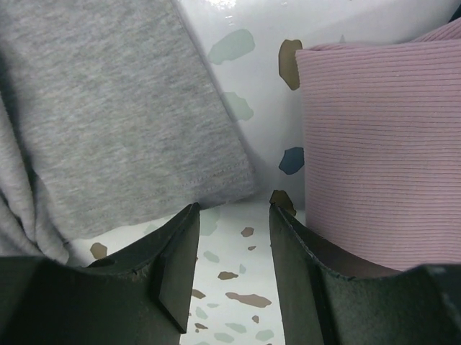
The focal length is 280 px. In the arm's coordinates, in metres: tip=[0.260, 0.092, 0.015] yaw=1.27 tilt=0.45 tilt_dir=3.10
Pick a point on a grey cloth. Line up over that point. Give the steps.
Grey cloth: pixel (119, 136)
Where the gripper would land: (235, 202)
Gap right in the picture ≈ -0.060 m
Gap up in the picture ≈ 0.036 m
Picture right, in the arm's axes = (cos(yaw), sin(yaw)) = (cos(1.27), sin(1.27)) = (0.296, 0.955)
Picture up, in the arm's axes = (-sin(yaw), cos(yaw)) = (-0.955, 0.296)
Move = gap right * picture right + gap up * picture up = -0.060 * (0.296, 0.955) + 0.036 * (-0.955, 0.296) = (-0.052, -0.047) m
New position = tip + move = (0.260, 0.092) + (-0.052, -0.047) = (0.208, 0.045) m
Distance to move = sqrt((-0.052)^2 + (-0.047)^2) = 0.070 m
Lined up to begin with (within 0.02 m)? 0.070 >= 0.02, so no
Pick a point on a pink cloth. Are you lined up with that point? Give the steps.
Pink cloth: pixel (382, 104)
Where the gripper would land: (235, 202)
Gap right in the picture ≈ 0.054 m
Gap up in the picture ≈ 0.062 m
Picture right, in the arm's axes = (cos(yaw), sin(yaw)) = (cos(1.27), sin(1.27)) = (0.296, 0.955)
Picture up, in the arm's axes = (-sin(yaw), cos(yaw)) = (-0.955, 0.296)
Move = gap right * picture right + gap up * picture up = 0.054 * (0.296, 0.955) + 0.062 * (-0.955, 0.296) = (-0.043, 0.070) m
New position = tip + move = (0.260, 0.092) + (-0.043, 0.070) = (0.217, 0.162) m
Distance to move = sqrt((-0.043)^2 + 0.070^2) = 0.082 m
Lined up (within 0.02 m)? 0.082 >= 0.02, so no
